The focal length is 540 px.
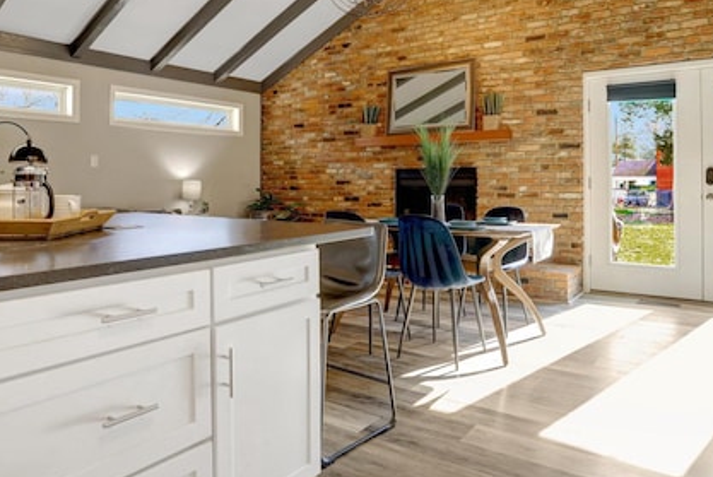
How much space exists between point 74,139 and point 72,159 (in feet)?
0.71

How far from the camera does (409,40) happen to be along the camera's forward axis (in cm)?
595

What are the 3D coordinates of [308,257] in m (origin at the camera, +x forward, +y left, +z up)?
(1.83, 0.16, -0.06)

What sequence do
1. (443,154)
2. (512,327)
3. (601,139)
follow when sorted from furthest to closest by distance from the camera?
(601,139) > (512,327) > (443,154)

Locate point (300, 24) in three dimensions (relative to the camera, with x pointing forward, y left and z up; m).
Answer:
(6.27, 0.67, 2.56)

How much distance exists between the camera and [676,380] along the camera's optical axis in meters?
2.95

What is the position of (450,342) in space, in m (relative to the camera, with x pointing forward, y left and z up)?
(3.69, -0.63, -0.68)

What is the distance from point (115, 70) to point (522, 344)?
4990mm

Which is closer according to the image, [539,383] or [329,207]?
[539,383]

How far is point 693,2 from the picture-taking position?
4.41m

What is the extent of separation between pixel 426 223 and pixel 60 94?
4.36 metres

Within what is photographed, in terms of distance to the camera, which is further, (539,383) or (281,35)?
(281,35)

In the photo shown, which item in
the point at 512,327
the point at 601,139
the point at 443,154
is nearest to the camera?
the point at 443,154

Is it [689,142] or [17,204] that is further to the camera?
[689,142]

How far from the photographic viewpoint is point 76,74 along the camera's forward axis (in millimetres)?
5462

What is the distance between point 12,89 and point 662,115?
604 centimetres

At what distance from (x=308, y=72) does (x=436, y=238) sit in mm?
4460

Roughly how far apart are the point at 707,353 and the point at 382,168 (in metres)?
3.71

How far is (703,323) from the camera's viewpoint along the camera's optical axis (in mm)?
4037

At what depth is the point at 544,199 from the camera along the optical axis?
5212 millimetres

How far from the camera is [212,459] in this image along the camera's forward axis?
1508 mm

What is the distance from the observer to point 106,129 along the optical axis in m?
5.82

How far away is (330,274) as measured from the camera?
2747 millimetres
